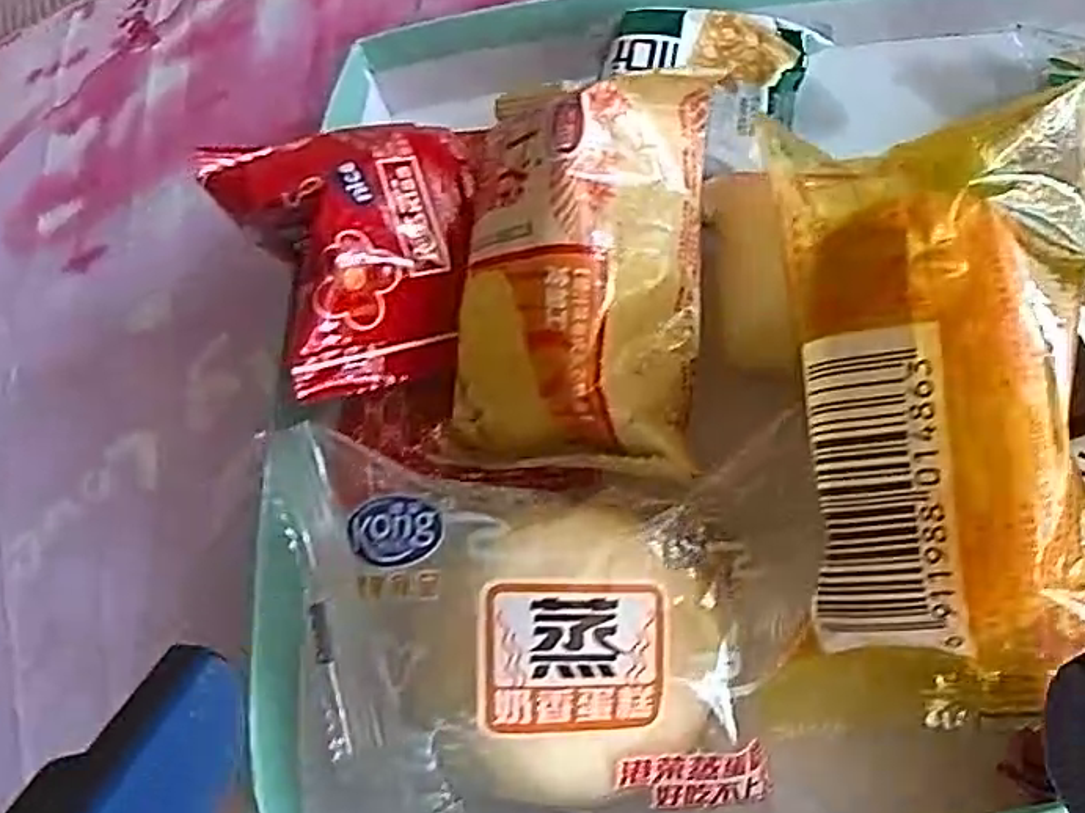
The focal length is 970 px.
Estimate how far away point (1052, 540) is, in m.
0.128
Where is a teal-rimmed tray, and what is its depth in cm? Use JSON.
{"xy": [278, 703], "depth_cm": 17.8}
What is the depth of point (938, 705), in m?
0.150
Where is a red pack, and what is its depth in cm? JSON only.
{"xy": [368, 255], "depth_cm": 19.5}
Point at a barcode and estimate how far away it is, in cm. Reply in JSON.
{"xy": [933, 396], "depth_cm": 13.2}
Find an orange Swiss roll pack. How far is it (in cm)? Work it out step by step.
Position in the image: (588, 286)
Endpoints: (570, 466), (594, 80)
Span in pixels = sqrt((594 - 570)^2 + (466 - 80)^2) = 387 px
True span: about 7.8 cm
Depth = focal length * true span / span in pixels = 970 * 7.8 / 387 = 19.6 cm
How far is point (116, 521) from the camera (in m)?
0.230
